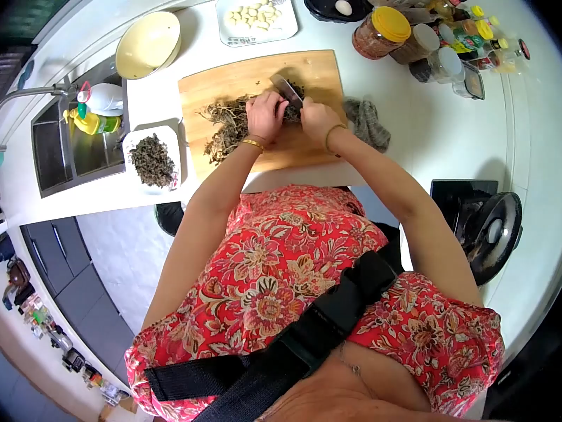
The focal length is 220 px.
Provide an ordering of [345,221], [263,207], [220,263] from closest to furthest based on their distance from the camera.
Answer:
[220,263]
[345,221]
[263,207]

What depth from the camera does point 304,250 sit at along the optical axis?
19.7cm

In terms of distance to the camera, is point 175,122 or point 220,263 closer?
point 220,263

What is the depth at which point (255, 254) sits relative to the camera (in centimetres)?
18.8

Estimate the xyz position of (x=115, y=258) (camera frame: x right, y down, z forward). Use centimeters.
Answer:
(-158.8, 46.2, 160.0)

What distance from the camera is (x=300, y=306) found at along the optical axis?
0.16 m

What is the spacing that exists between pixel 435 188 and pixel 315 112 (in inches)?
19.16

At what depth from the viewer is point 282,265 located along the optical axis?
183 millimetres

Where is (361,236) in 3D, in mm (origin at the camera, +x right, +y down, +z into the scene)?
(78, 24, 198)

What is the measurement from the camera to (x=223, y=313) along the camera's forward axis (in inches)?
6.17

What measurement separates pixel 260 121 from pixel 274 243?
1.034ft

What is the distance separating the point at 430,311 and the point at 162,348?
0.23 m

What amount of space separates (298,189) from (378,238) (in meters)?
0.24

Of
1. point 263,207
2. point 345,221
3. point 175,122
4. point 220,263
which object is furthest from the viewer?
point 175,122

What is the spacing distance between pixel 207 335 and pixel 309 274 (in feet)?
0.32

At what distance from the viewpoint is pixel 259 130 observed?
431 millimetres

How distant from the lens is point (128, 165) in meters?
0.53

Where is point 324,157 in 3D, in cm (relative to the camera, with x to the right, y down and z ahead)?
(11.4, -14.1, 55.1)

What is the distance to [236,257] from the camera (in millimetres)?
193

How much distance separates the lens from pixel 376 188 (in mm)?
320

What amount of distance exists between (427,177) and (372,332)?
607mm

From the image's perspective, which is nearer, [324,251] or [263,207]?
[324,251]
